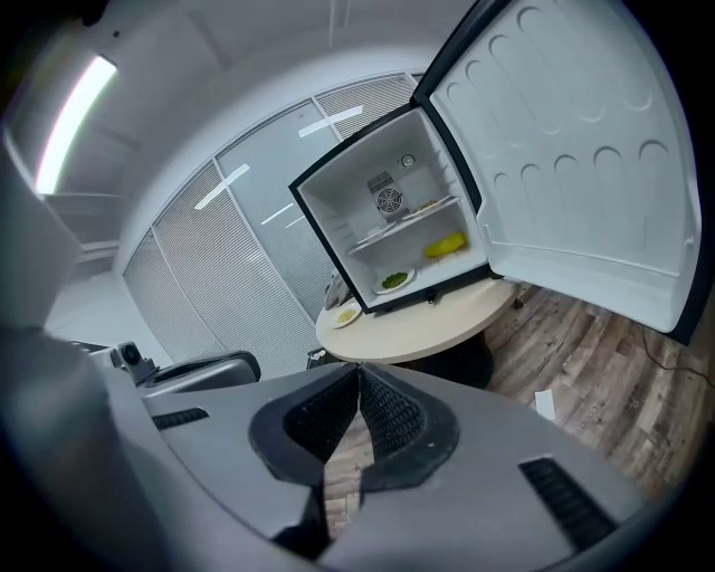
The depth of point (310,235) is 140 cm.
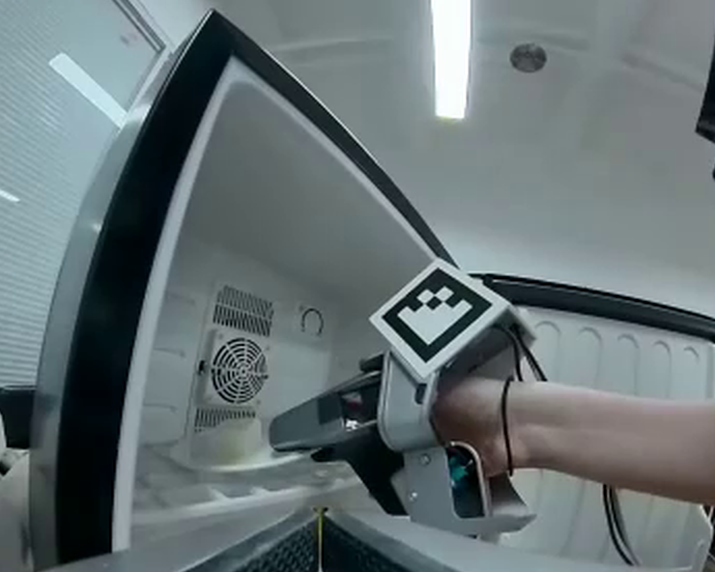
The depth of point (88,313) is 8 cm.
